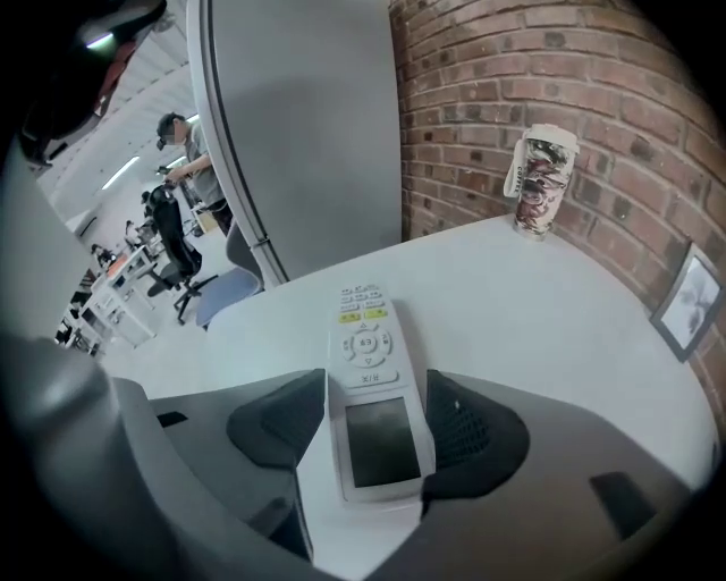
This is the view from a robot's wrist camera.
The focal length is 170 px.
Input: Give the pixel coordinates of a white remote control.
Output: <371, 390>
